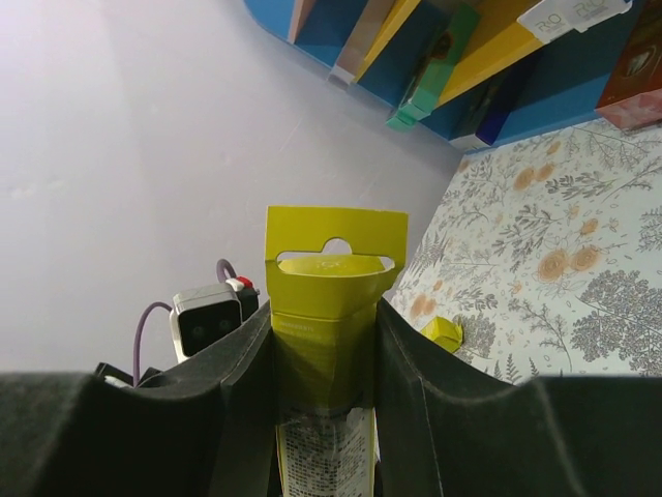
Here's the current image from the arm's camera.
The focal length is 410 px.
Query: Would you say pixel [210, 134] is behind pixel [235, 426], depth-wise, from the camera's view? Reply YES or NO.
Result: YES
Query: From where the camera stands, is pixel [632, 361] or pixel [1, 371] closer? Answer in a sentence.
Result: The nearer one is pixel [632, 361].
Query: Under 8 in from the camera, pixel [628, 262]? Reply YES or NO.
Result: NO
